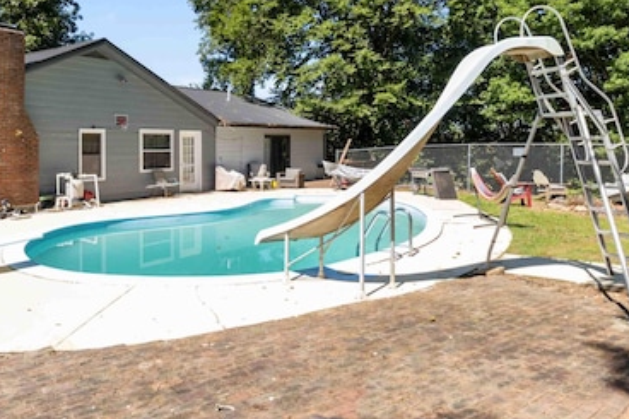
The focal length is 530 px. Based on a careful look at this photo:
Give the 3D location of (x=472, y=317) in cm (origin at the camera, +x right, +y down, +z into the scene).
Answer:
(155, 104, 551)

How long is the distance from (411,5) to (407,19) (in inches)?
26.9

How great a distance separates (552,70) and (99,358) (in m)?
5.48

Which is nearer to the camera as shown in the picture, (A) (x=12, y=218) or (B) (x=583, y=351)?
(B) (x=583, y=351)

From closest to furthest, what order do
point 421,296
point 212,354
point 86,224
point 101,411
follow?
1. point 101,411
2. point 212,354
3. point 421,296
4. point 86,224

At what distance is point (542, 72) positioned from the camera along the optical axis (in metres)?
6.03

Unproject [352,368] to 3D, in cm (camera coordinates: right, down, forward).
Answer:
(28, 119, 420)

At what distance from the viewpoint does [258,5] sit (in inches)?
1015

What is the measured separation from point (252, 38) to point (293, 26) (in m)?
2.82

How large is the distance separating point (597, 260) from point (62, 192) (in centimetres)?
1283

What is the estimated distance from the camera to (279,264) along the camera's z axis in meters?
9.80

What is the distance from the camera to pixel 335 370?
416 cm

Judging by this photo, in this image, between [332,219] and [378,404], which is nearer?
[378,404]

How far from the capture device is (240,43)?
88.2 feet

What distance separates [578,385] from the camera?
3907 millimetres

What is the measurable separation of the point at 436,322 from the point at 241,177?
14.2m

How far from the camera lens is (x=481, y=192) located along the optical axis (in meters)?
12.5

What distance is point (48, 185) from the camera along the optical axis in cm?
1413

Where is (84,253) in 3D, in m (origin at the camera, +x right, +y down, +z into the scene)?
(-4.46, 0.84, 10.14)

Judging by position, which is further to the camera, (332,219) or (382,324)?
(332,219)

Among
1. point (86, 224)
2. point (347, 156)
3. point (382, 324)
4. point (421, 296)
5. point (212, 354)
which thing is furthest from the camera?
point (347, 156)

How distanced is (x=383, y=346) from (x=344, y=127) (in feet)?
73.8

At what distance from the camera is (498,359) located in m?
4.39
